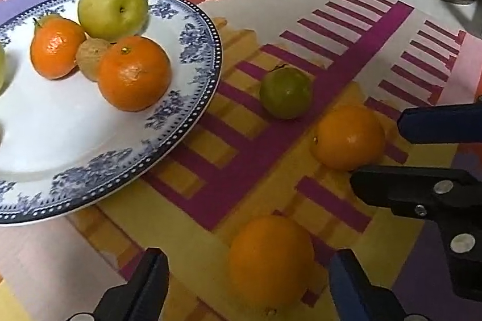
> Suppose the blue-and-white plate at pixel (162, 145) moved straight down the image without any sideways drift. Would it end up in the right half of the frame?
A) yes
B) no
B)
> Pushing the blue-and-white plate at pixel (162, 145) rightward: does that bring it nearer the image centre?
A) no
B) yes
B)
